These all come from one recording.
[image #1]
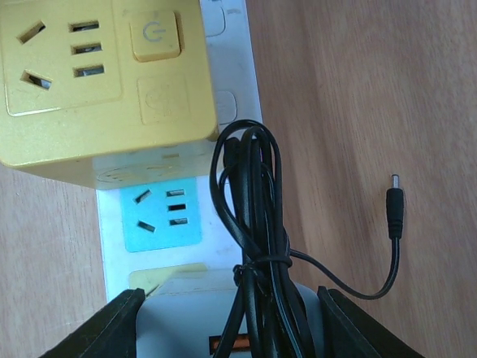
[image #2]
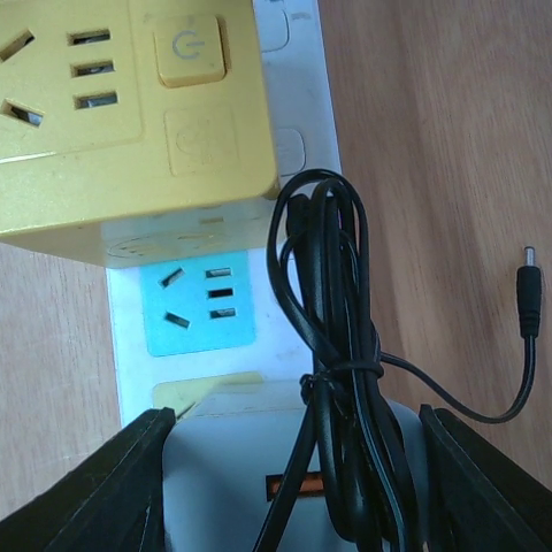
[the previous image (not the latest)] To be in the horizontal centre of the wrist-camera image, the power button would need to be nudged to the right.
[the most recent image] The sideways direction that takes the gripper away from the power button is right.
